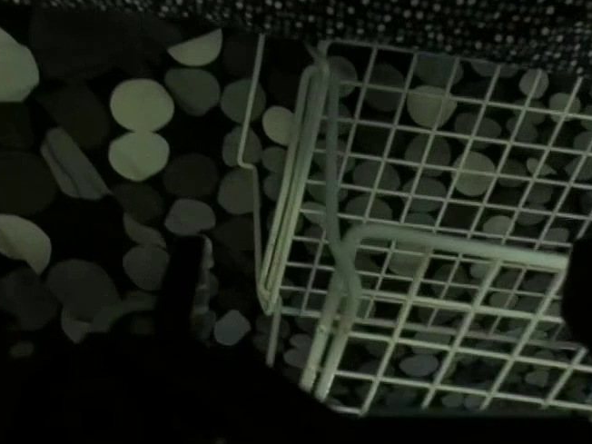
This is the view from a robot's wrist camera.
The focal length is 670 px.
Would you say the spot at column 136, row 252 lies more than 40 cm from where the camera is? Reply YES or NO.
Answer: YES
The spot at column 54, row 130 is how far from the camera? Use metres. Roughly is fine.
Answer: 0.62 m, roughly.
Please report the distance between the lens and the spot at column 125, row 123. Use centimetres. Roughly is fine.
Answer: Roughly 61 cm.
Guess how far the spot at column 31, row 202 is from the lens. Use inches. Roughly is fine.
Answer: The camera is 26 in from the spot at column 31, row 202.
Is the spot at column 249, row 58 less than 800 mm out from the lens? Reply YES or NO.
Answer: YES
